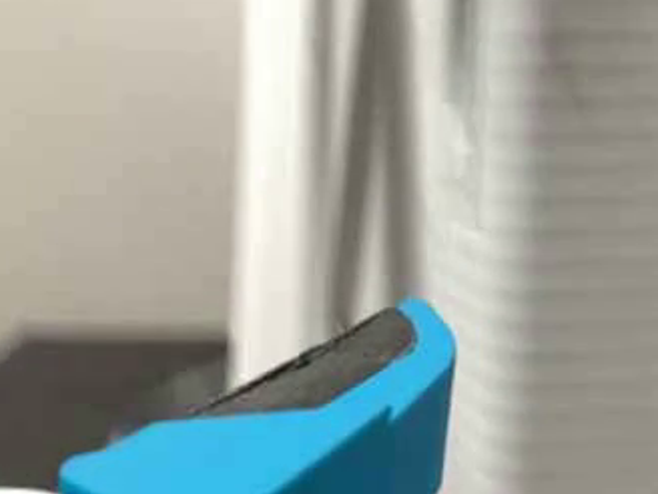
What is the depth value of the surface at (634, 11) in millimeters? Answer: 189 mm.
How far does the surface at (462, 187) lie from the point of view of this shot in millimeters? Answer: 219 mm.
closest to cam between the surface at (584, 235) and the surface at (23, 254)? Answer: The surface at (584, 235).
